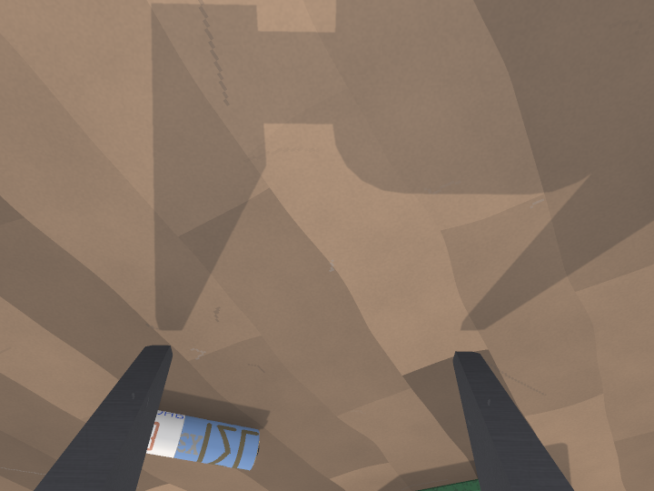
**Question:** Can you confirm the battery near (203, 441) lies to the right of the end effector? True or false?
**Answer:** False.

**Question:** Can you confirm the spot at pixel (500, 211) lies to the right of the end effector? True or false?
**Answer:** True.

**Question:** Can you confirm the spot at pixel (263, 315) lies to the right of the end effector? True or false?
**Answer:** False.

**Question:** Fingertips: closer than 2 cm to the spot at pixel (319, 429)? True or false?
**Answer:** False.

